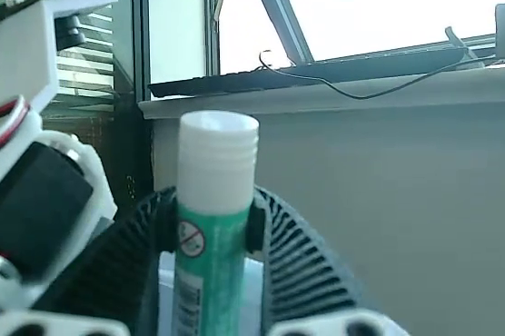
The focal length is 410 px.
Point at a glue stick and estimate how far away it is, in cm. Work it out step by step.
Location: (218, 141)
Edge pixels: (178, 222), (245, 225)
Size in the image = √((245 - 178)² + (225 - 222)²) = 67 px
Real size ≈ 1.8 cm
Depth = focal length · real size / size in the image = 410 · 1.8 / 67 = 11.0 cm
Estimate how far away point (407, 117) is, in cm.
40.4
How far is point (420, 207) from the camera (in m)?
0.408
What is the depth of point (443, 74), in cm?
36.1
